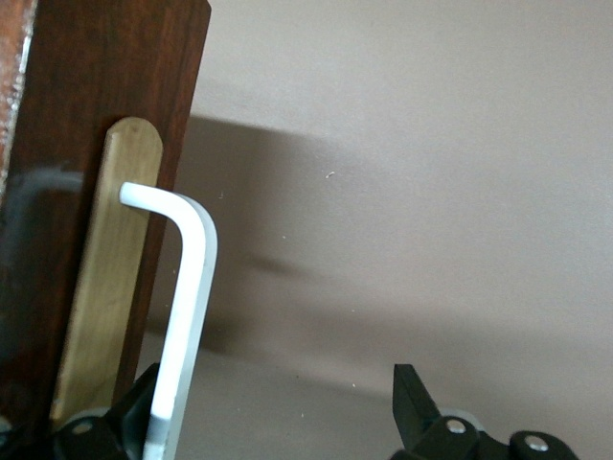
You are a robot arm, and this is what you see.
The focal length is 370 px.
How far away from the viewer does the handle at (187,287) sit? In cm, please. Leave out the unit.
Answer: 11.1
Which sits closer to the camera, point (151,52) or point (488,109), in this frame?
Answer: point (151,52)
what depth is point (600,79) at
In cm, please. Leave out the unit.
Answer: 24.4
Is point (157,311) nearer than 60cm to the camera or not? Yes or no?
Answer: Yes
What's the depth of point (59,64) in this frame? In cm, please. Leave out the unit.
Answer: 9.6
